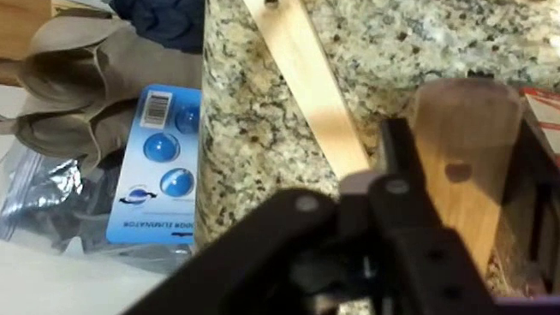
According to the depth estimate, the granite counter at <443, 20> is 31 centimetres from the camera.
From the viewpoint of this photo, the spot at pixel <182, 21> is 64 centimetres away.
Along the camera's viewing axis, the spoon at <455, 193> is 16 centimetres out.
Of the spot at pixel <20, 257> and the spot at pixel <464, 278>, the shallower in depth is the spot at pixel <464, 278>.
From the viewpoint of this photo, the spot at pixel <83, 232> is 81 centimetres away.
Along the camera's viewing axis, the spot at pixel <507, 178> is 16 centimetres out.
